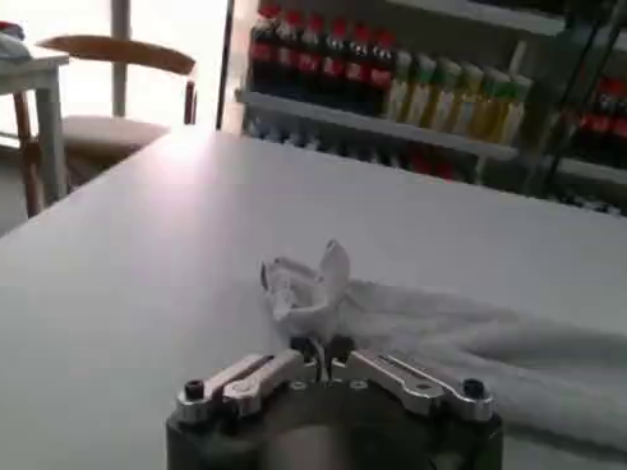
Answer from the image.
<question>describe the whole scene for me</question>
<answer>a robot gripper is pinching a bunched-up bit of pale grey cloth on a big white table. behind the table there are shelves stocked with bottles, some dark with red labels and some yellowish. a wooden chair sits off to the left near a bright window.</answer>
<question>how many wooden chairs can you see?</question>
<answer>there's one wooden chair, over on the left.</answer>
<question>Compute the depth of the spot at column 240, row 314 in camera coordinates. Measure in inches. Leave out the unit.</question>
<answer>10</answer>
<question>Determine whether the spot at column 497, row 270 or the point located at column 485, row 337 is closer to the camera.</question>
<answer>point located at column 485, row 337</answer>
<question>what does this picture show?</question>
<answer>a gripper holding a piece of light-coloured fabric on a white tabletop, with shelves of drinks in the background.</answer>
